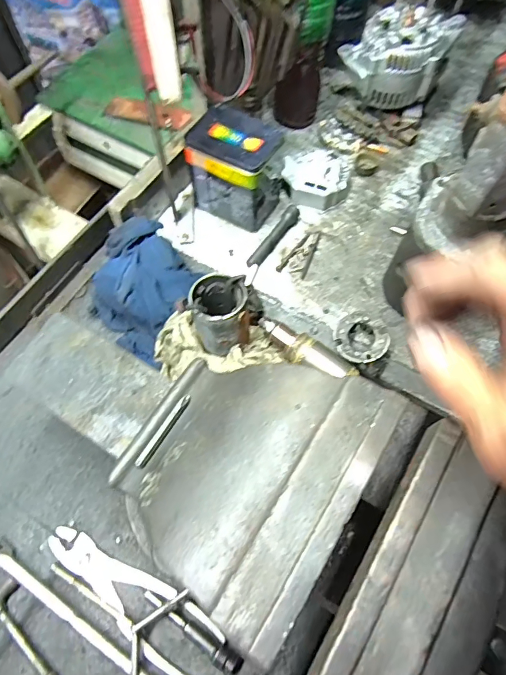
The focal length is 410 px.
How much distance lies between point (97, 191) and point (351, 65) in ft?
2.440

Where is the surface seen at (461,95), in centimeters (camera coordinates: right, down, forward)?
(38.4, -44.4, 83.8)

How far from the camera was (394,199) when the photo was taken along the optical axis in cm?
72.5

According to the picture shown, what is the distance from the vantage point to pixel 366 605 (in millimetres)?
241

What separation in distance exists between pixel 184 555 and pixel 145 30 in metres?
0.461

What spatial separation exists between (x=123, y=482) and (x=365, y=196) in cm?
60.0

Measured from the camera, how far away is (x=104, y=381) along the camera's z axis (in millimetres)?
442

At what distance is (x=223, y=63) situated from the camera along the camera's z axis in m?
0.649

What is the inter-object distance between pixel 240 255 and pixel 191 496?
447 millimetres

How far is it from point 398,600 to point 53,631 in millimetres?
429

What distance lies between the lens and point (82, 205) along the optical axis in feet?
3.890

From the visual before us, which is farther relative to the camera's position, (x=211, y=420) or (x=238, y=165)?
(x=238, y=165)

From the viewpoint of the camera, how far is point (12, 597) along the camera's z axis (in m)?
0.461

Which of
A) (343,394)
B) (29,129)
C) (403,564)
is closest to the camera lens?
(403,564)

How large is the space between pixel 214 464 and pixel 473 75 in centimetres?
96.1

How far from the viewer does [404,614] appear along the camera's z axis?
9.51 inches

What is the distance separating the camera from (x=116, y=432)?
1.358 ft

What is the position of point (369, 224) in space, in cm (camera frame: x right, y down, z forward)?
(18.6, -17.9, 70.2)

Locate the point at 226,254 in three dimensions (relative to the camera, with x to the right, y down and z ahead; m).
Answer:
(-0.044, -0.130, 0.674)

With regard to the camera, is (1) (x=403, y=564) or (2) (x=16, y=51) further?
(2) (x=16, y=51)

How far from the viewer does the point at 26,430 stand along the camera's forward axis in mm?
573

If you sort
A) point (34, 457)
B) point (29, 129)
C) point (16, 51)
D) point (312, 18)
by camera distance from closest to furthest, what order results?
point (34, 457) < point (312, 18) < point (29, 129) < point (16, 51)

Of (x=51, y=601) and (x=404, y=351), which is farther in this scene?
(x=404, y=351)
